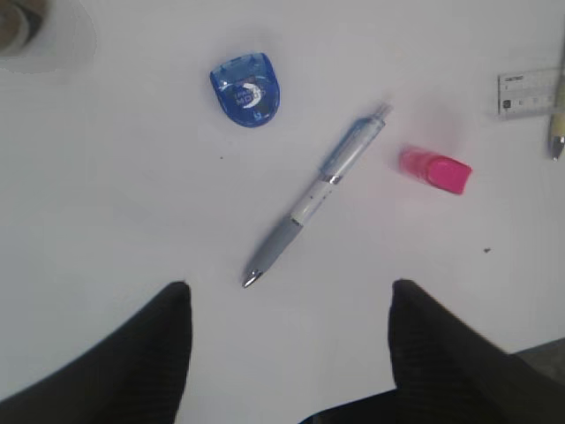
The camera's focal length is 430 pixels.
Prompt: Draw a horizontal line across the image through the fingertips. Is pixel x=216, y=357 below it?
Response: yes

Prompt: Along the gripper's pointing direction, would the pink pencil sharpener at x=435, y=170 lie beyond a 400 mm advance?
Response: no

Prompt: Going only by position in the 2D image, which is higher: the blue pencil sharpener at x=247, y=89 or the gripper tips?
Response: the blue pencil sharpener at x=247, y=89

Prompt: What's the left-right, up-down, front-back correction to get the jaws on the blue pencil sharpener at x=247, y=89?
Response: left by 24 mm, up by 41 mm and forward by 151 mm

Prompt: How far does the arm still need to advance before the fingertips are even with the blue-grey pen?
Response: 158 mm

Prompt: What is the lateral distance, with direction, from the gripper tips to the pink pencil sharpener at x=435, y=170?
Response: right by 86 mm

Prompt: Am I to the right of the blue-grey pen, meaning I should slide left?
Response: no

